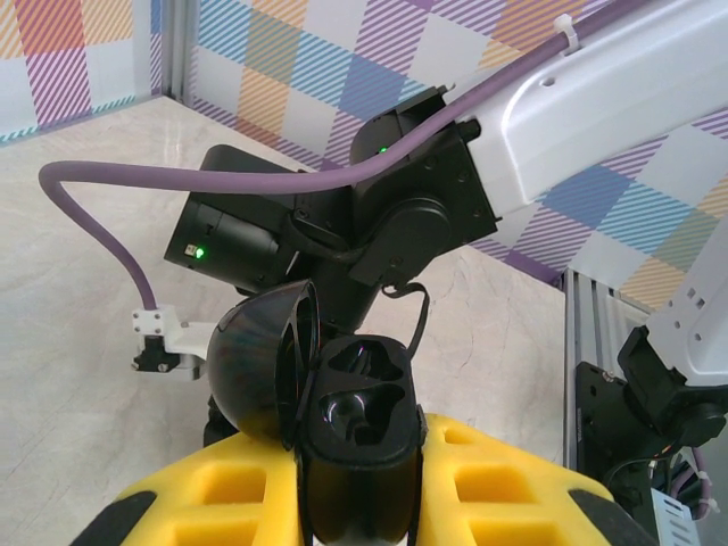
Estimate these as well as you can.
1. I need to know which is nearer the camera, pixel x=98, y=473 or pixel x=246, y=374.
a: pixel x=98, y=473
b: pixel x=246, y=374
b
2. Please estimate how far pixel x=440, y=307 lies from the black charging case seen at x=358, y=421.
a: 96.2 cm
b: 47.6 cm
b
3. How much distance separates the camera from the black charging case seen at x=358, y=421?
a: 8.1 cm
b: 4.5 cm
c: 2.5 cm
a
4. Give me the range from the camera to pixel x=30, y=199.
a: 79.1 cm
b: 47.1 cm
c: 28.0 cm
b
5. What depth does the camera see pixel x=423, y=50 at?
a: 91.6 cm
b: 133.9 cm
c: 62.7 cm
c
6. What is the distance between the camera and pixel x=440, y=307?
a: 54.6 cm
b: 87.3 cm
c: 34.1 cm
a
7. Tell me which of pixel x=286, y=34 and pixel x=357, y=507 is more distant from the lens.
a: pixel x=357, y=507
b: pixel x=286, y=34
b
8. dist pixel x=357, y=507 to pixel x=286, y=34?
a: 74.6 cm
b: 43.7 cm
a
